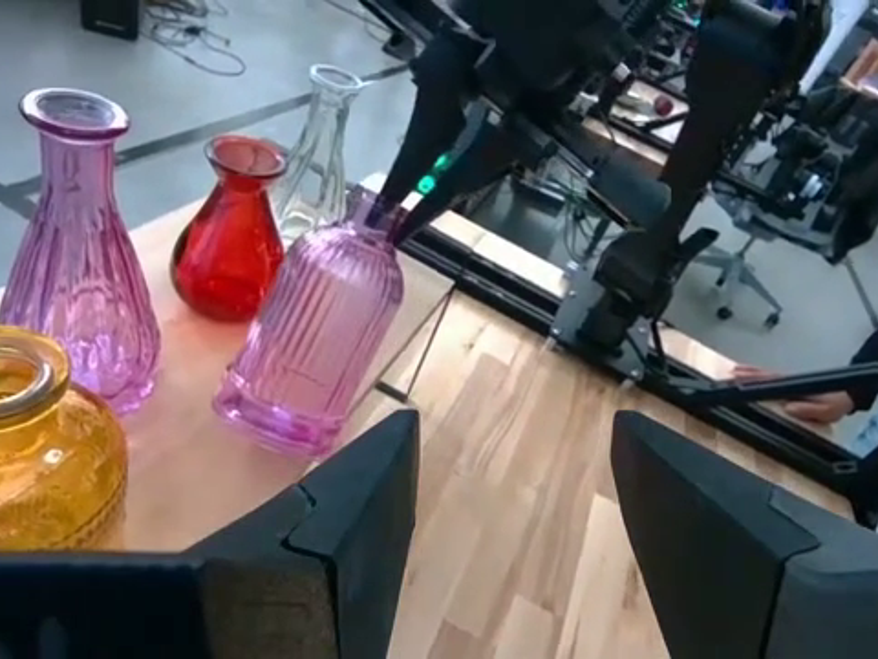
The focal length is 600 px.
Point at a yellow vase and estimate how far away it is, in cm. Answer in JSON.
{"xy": [4, 469], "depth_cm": 15.1}
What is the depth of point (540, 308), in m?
0.776
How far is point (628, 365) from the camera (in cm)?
73.4
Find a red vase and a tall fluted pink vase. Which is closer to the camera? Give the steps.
Red vase: pixel (229, 249), depth ≈ 34.0 cm
Tall fluted pink vase: pixel (297, 368), depth ≈ 27.5 cm
Depths: 27.5 < 34.0
Closer: tall fluted pink vase
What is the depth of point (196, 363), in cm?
33.3
